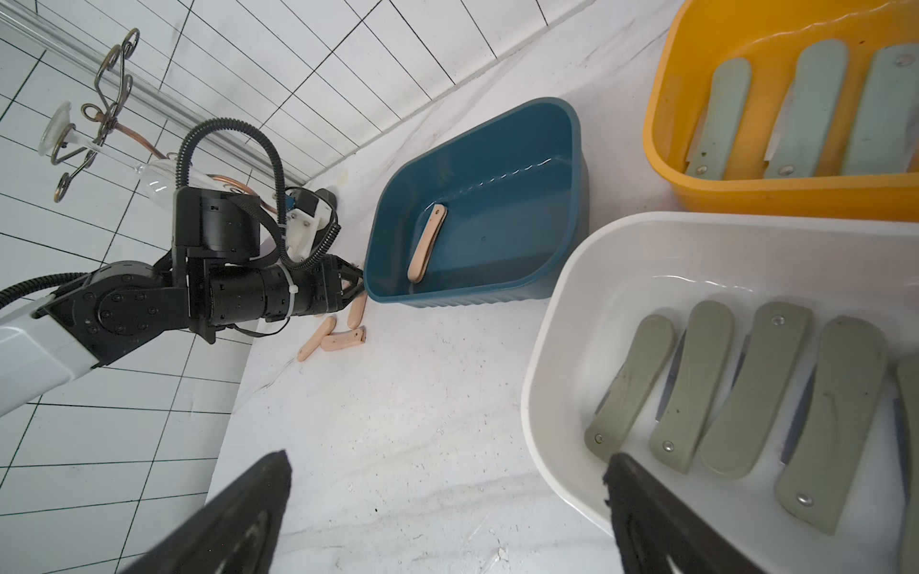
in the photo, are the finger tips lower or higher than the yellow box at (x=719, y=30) Lower
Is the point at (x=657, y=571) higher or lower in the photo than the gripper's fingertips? Lower
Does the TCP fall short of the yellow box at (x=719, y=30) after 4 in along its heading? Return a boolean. True
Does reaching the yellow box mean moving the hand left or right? right
